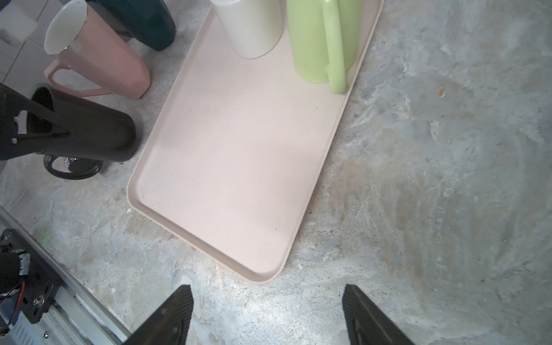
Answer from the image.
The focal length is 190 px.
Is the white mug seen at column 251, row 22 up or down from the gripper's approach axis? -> For pointing at the white mug seen at column 251, row 22, the required vertical shift in the gripper's own frame is up.
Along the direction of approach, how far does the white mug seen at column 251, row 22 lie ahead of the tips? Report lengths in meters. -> 0.246 m in the pointing direction.
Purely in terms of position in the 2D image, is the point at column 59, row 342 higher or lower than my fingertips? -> In the 2D image, the point at column 59, row 342 appears lower than the fingertips.
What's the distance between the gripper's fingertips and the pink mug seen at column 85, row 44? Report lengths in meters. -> roughly 0.366 m
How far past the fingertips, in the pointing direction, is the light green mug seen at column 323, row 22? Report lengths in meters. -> Estimated 0.167 m.
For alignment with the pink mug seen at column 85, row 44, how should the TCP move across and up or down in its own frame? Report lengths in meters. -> Aligning the claw with the pink mug seen at column 85, row 44 in the gripper's own frame takes 0.234 m to the left and 0.129 m up.
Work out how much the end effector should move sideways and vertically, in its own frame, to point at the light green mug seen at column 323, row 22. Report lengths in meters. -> Shift 0.058 m to the right and 0.135 m up.
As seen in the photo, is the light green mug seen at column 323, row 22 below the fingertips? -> No.
